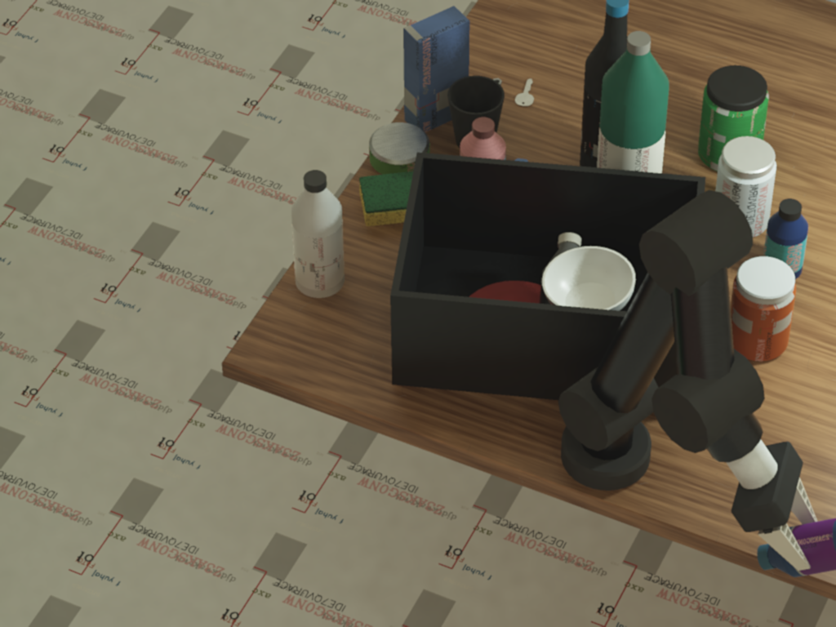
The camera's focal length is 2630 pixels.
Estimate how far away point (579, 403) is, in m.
3.211
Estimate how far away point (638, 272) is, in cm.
354.2
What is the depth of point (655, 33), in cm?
387.4
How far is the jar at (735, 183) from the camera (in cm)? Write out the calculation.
Physical size ~ 7.5 cm
Opposite edges: (716, 181), (772, 189)
Size in the image = sqrt((772 - 716)**2 + (189 - 181)**2) = 57 px
Distance = focal length * physical size / size in the image = 2630 * 7.5 / 57 = 346.1 cm
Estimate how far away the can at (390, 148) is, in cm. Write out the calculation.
Physical size ~ 8.3 cm
Opposite edges: (369, 148), (429, 148)
Size in the image = 429 - 369 = 60 px
Distance = focal length * physical size / size in the image = 2630 * 8.3 / 60 = 363.8 cm
